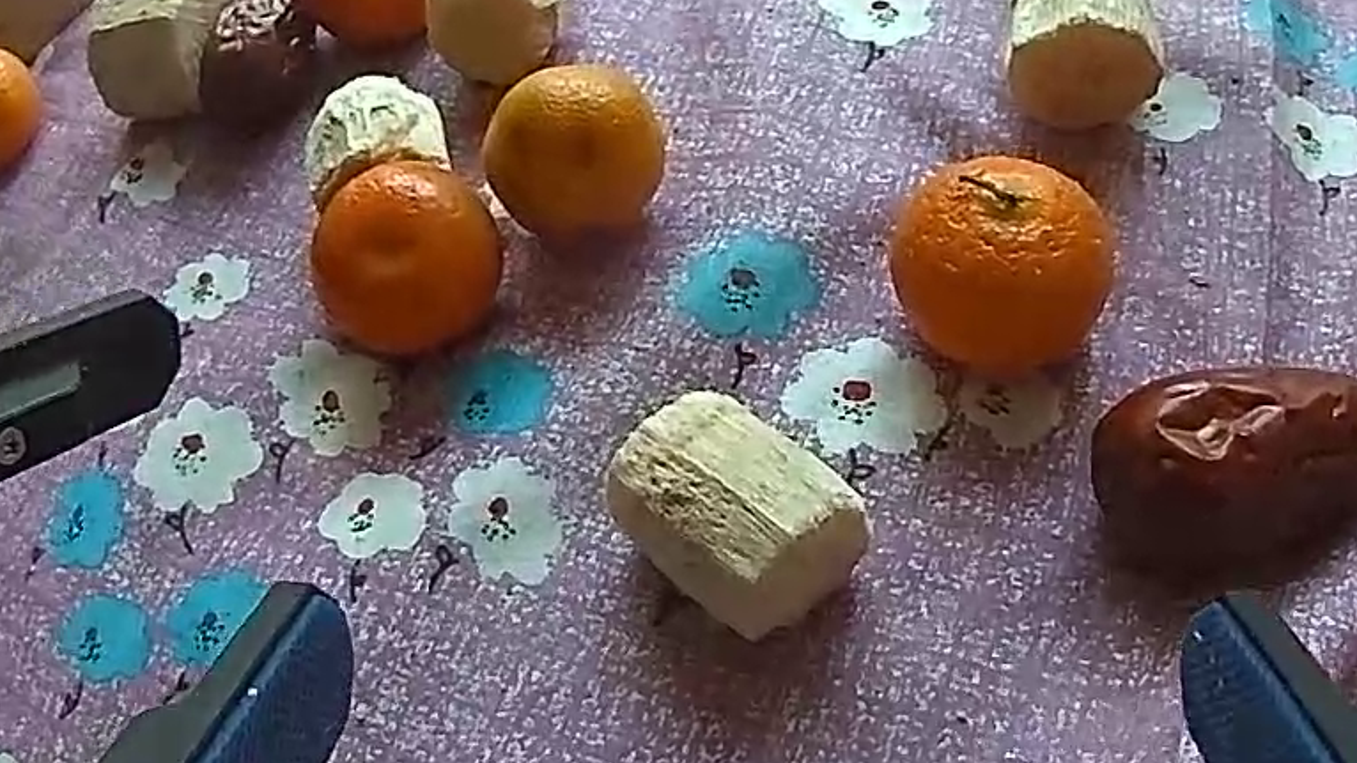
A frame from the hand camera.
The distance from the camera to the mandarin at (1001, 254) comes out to seventeen centimetres.
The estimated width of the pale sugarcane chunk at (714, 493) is four centimetres.
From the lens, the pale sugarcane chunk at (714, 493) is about fifteen centimetres away.
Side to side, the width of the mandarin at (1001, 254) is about four centimetres.
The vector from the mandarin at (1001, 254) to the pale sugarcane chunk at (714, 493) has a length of six centimetres.
